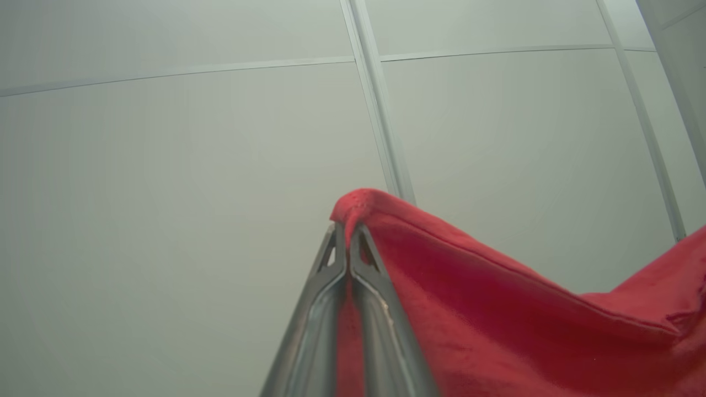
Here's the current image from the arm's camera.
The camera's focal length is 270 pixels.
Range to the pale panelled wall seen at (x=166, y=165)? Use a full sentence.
The estimated depth of the pale panelled wall seen at (x=166, y=165) from the camera is 59.4 cm.
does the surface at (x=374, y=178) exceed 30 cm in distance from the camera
yes
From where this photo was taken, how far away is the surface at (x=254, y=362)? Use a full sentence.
The estimated depth of the surface at (x=254, y=362) from the camera is 57.8 cm.
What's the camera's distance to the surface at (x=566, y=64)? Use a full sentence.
Measured from the camera, the surface at (x=566, y=64) is 92.5 cm away.
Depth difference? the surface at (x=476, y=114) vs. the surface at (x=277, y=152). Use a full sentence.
The depth gap between the surface at (x=277, y=152) and the farther surface at (x=476, y=114) is 14.9 cm.
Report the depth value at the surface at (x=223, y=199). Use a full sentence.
From where the picture was taken, the surface at (x=223, y=199) is about 61.0 cm away.
